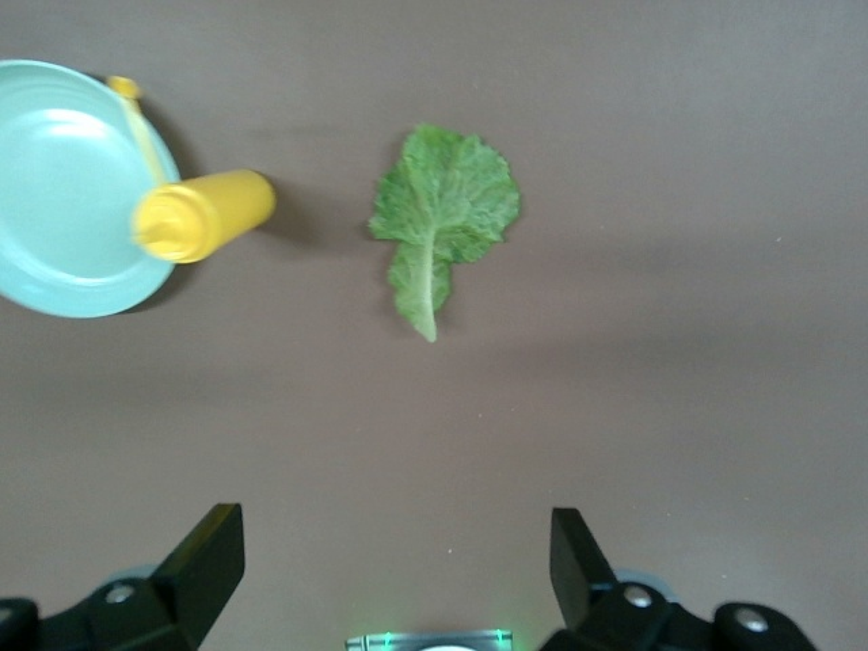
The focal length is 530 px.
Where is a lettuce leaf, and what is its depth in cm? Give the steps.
Location: (448, 202)
Edges: (390, 283), (485, 144)
Size in the image = √((485 - 390)² + (283 - 144)²) = 168 px
Physical size ≈ 13.9 cm
Depth = focal length · physical size / size in the image = 530 · 13.9 / 168 = 43.9 cm
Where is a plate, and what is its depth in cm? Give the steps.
Location: (76, 179)
Edges: (86, 76), (86, 316)
Size in the image = 316 - 76 = 240 px
Physical size ≈ 19.2 cm
Depth = focal length · physical size / size in the image = 530 · 19.2 / 240 = 42.4 cm
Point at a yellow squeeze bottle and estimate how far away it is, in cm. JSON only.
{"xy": [185, 220], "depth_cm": 29.9}
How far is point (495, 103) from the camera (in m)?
0.420
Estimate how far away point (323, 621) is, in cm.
60.6
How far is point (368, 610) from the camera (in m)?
0.601
